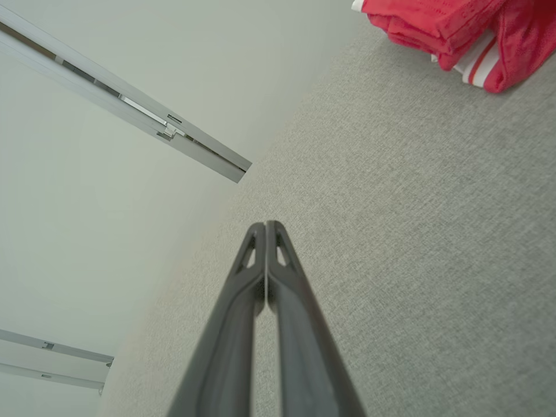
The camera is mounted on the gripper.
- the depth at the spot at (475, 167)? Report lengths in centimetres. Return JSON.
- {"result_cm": 17}
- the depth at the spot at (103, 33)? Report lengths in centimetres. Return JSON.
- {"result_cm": 56}
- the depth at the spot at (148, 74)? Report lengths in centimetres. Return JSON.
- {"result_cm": 62}
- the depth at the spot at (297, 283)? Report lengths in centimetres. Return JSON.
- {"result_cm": 8}
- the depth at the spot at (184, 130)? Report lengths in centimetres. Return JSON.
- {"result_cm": 71}
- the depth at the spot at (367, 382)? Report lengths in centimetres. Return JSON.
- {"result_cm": 17}
